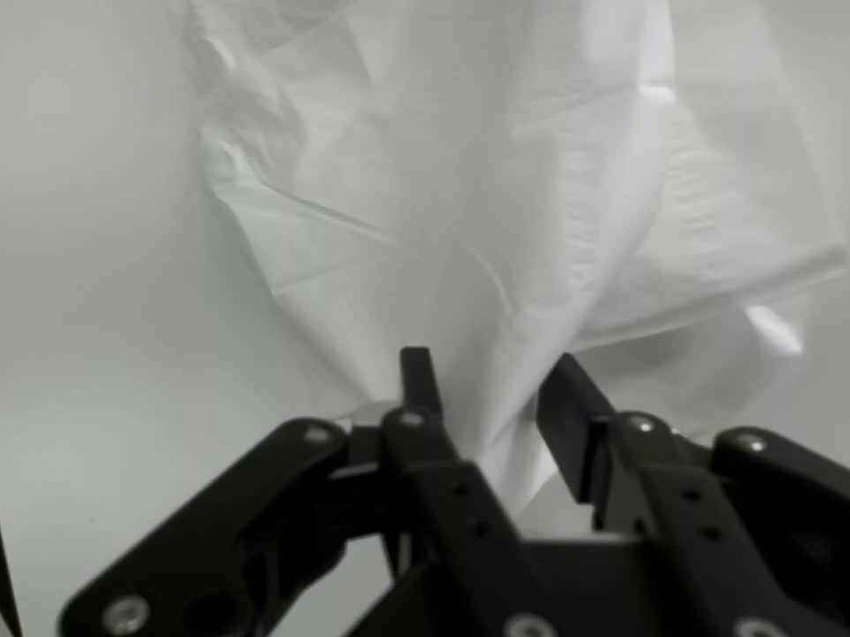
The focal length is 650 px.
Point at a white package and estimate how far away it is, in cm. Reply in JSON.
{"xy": [456, 166], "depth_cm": 22.0}
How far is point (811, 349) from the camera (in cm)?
20.7
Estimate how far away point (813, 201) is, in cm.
17.7
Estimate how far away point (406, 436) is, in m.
0.122
